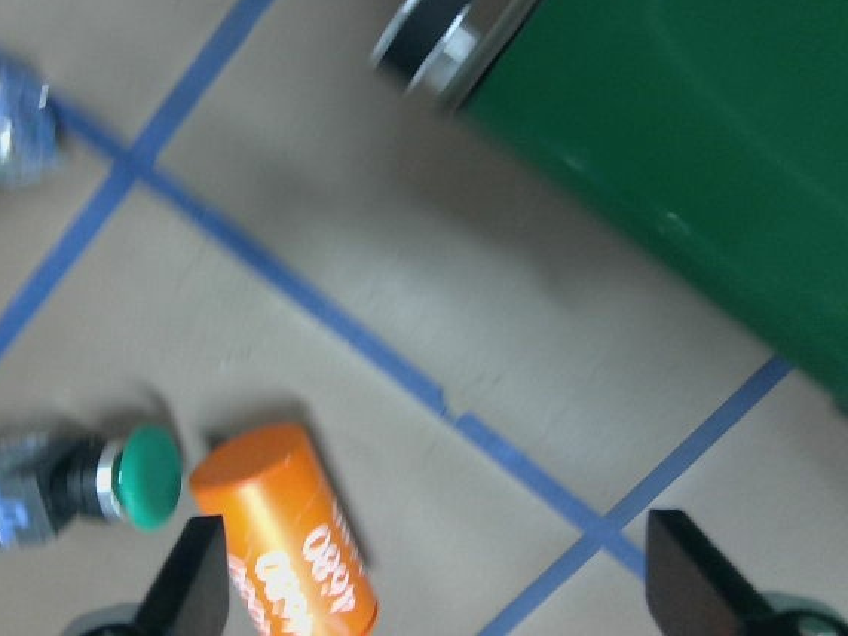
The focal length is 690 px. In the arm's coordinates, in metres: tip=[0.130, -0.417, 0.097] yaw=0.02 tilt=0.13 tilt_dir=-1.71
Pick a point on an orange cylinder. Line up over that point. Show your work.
Orange cylinder: pixel (294, 562)
Going straight down, the gripper lands at: (414, 367)
Gap right in the image ≈ -0.046 m
Gap up in the image ≈ -0.074 m
Image right, in the arm's axes = (cos(yaw), sin(yaw)) = (cos(0.02), sin(0.02)) = (1.000, 0.020)
Image up, in the arm's axes = (-sin(yaw), cos(yaw)) = (-0.020, 1.000)
Move = gap right * image right + gap up * image up = -0.046 * (1.000, 0.020) + (-0.074) * (-0.020, 1.000) = (-0.045, -0.075) m
Target = tip + move = (0.130, -0.417) + (-0.045, -0.075) = (0.085, -0.492) m
Length of the move = sqrt((-0.045)^2 + (-0.075)^2) = 0.087 m
Lined up to begin with (within 0.02 m)? 0.087 >= 0.02, so no
